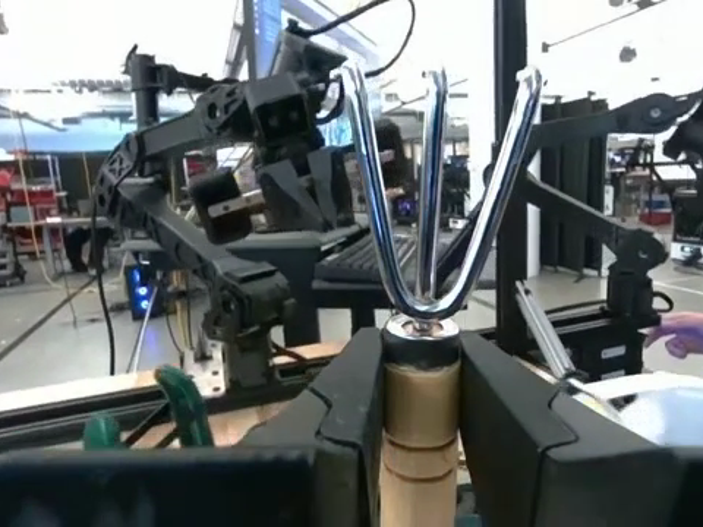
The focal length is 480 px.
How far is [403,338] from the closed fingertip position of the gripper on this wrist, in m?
0.018

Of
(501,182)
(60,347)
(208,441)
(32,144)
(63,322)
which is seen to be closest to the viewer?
(501,182)

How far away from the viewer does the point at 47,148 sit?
15.199ft

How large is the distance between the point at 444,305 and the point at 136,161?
0.615 meters

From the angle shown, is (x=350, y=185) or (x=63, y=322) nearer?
(x=350, y=185)

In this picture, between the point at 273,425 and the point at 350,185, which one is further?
the point at 350,185

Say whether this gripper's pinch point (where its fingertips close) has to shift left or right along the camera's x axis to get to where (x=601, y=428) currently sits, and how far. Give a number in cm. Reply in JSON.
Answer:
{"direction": "right", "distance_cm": 1.8}

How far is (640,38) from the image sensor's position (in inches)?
180.69

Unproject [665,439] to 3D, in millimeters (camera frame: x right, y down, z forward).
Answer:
(123, 69, 177)

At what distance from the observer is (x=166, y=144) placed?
0.586 metres

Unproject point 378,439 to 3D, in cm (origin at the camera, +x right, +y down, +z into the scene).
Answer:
(0.5, 2.9, 7.8)

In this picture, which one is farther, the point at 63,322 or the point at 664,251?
the point at 63,322

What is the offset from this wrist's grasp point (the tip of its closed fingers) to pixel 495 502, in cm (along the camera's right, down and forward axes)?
(0.7, 1.8, -3.5)

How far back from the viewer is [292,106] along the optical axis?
0.398 metres

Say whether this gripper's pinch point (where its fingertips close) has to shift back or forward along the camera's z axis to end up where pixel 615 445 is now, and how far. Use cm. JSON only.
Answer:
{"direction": "back", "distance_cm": 5.2}

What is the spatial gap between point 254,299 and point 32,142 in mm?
5119

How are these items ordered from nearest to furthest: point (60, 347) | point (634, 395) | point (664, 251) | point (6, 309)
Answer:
point (634, 395)
point (664, 251)
point (60, 347)
point (6, 309)

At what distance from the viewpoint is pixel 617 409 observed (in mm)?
179

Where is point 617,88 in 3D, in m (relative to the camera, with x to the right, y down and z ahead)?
(2.740, -1.804, 4.728)

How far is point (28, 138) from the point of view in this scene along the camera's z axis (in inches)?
179.79

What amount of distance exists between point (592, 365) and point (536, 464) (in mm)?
730

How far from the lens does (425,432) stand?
92mm

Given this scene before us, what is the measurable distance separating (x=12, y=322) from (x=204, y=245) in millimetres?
4011

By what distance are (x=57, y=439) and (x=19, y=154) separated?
503.1 centimetres

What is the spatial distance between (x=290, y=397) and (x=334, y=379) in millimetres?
518

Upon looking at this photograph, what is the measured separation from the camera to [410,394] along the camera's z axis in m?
0.091

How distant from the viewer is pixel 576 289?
375.6 centimetres
